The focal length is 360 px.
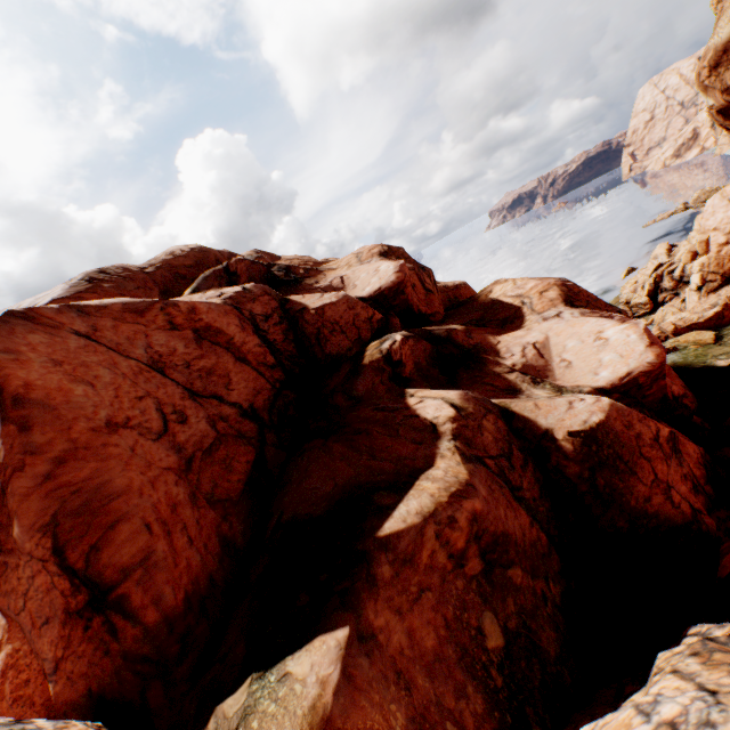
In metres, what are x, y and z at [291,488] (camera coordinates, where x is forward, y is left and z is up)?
(14.10, 2.84, -4.78)

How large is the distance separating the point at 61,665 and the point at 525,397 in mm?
18485

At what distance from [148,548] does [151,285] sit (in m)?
24.1

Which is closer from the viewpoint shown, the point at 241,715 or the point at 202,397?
the point at 241,715

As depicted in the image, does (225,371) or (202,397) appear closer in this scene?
(202,397)

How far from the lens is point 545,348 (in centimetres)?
2112

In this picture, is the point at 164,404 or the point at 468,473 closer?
the point at 468,473

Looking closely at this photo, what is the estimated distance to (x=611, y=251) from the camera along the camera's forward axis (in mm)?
74562

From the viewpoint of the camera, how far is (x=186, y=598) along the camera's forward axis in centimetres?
962

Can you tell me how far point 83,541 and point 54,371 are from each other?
18.3 feet

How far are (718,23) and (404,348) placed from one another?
97.8ft

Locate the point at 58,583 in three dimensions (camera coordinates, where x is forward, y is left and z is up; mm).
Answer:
(9203, 7722, -5507)

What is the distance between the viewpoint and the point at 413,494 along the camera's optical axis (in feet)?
35.5

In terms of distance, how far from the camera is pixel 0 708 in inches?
417

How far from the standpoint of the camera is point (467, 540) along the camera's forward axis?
10000 millimetres

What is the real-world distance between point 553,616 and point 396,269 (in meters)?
21.8

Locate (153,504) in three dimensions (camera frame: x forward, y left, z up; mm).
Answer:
(10812, 6268, -4139)

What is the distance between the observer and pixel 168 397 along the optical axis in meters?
15.0

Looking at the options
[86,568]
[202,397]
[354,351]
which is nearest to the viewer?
[86,568]

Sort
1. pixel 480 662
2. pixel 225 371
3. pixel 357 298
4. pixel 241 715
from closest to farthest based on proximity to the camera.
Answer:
pixel 241 715, pixel 480 662, pixel 225 371, pixel 357 298

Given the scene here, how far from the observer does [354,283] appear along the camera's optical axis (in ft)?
94.7

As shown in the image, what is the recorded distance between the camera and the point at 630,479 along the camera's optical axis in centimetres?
1432

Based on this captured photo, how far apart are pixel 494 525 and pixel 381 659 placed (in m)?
5.17
